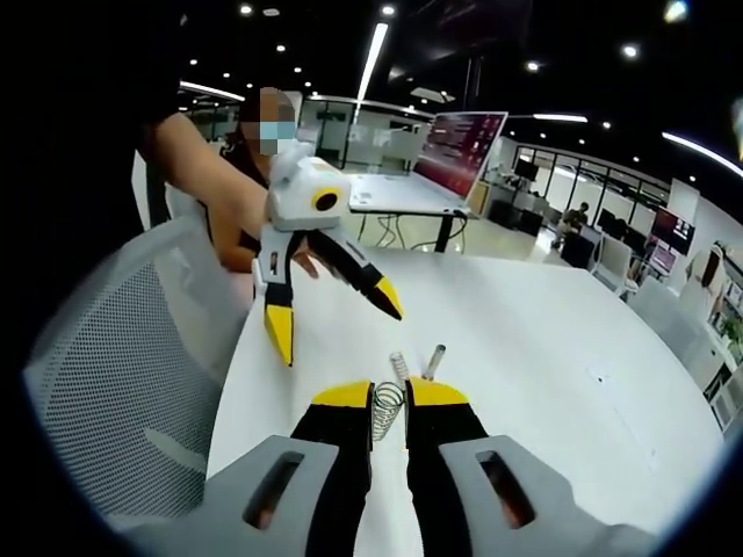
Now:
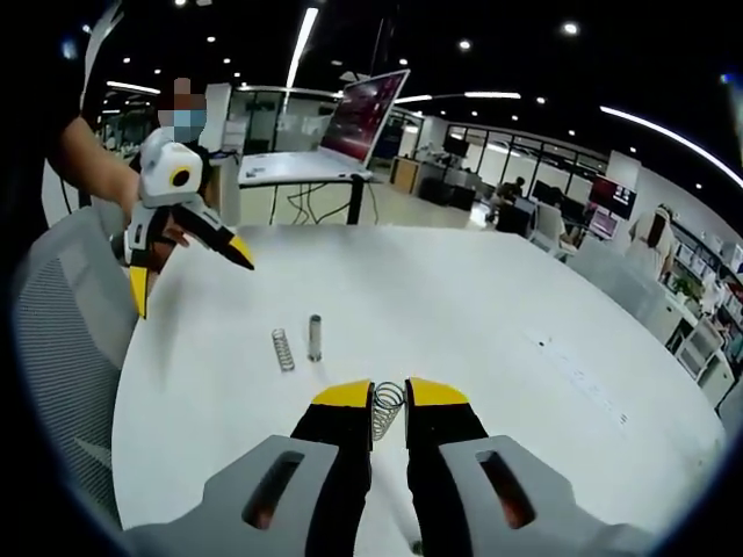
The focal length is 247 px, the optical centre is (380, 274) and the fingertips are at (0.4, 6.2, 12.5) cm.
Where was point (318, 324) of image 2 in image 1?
[442, 352]
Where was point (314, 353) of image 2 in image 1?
[427, 374]
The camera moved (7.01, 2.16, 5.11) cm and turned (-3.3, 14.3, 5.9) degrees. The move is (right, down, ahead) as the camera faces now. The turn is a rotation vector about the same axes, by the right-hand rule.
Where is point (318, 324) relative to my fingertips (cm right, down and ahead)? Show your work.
In image 1: (442, 352)
Lens distortion: too large to triangulate
Estimated depth ~ 22.7 cm
Right of the camera ~ -5.9 cm
Down from the camera ~ 4.7 cm
Offset = (right, down, depth) - fingertips = (-5.9, 4.7, 22.7) - (0.4, 6.2, 12.5) = (-6.3, -1.5, 10.2) cm
If I closed now, would that point be between the fingertips? no
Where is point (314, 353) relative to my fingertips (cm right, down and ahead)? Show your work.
In image 1: (427, 374)
Lens distortion: too large to triangulate
Estimated depth ~ 24.7 cm
Right of the camera ~ -7.1 cm
Down from the camera ~ 8.4 cm
Offset = (right, down, depth) - fingertips = (-7.1, 8.4, 24.7) - (0.4, 6.2, 12.5) = (-7.5, 2.2, 12.2) cm
If I closed now, would that point be between the fingertips? no
